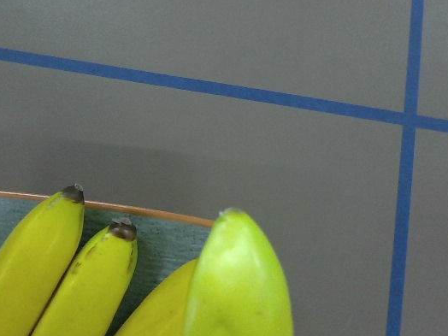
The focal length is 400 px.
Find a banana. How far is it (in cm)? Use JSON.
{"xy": [6, 303], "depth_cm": 20.3}
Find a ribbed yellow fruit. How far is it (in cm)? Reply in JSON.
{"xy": [238, 303], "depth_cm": 12.8}
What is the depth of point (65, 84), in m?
0.319
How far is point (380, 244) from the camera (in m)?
0.294
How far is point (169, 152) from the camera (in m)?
0.309
